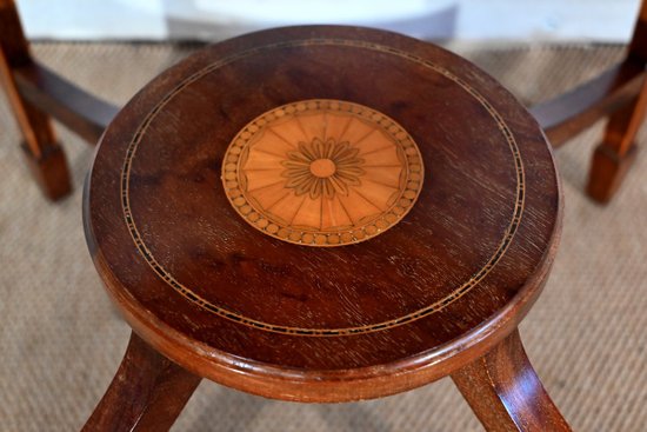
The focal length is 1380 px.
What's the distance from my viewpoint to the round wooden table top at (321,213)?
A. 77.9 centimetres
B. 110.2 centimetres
A.
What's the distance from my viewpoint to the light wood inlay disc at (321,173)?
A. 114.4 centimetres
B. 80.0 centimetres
B.
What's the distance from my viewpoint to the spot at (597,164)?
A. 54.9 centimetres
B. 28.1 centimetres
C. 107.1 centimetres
C.
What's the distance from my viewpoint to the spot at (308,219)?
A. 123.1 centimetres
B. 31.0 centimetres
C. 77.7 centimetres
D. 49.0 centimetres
C.
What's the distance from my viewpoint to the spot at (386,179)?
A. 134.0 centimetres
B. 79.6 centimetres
B.
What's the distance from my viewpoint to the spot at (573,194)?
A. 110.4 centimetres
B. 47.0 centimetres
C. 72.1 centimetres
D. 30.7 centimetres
A.
